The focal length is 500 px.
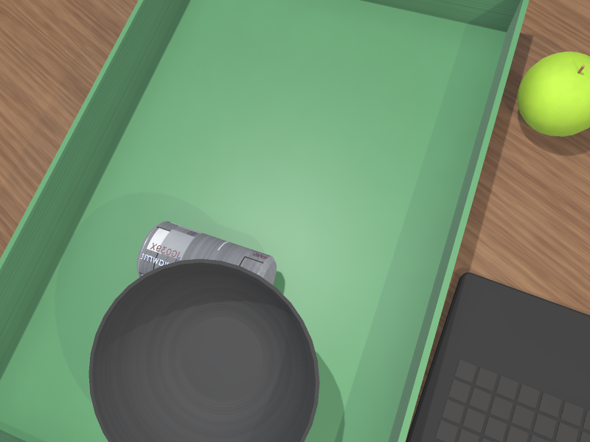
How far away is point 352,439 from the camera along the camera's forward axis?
0.47 m

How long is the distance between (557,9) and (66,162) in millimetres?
578

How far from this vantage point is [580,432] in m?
0.44

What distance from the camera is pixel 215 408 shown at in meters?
0.46

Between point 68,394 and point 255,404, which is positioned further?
point 68,394

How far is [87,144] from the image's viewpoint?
54.4 centimetres

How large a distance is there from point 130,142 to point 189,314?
0.778 ft

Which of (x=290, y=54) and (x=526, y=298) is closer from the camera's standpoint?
(x=526, y=298)

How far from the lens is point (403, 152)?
0.55m

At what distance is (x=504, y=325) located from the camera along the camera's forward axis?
475 mm

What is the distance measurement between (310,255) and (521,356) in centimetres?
22.0

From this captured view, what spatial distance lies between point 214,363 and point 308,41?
38.6 centimetres

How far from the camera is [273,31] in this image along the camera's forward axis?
0.62 m

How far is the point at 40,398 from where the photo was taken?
0.51 metres

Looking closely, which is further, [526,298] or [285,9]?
[285,9]

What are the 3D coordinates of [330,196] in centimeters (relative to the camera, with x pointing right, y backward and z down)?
(3.8, -54.3, -2.7)

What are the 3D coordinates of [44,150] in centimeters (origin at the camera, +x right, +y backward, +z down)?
(-29.8, -60.0, -8.4)
